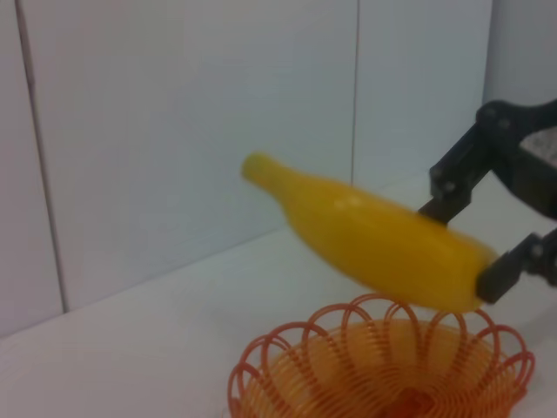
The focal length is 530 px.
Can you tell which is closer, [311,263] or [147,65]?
[147,65]

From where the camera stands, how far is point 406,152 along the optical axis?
0.771 m

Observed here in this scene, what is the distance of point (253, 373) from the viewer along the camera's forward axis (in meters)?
0.305

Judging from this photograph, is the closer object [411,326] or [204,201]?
[411,326]

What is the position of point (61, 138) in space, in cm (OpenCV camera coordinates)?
(-15.6, -5.4, 39.4)

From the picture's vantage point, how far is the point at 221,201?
20.75 inches

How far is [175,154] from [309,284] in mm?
167

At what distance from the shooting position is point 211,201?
51.7cm

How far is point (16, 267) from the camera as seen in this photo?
395 mm

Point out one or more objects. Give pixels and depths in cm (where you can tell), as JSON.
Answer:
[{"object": "banana", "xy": [373, 235]}, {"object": "white tiled wall", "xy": [173, 131], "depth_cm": 46.4}]

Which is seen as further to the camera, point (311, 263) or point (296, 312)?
point (311, 263)

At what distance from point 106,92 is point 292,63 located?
0.703 ft

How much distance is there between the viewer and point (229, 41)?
48.4 cm

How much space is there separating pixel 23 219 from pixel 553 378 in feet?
1.250

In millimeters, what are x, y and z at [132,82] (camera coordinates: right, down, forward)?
(-111, -103, 424)

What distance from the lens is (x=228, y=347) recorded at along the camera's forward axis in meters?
0.386

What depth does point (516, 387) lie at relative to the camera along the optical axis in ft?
1.065

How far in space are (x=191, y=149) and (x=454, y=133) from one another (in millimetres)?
536
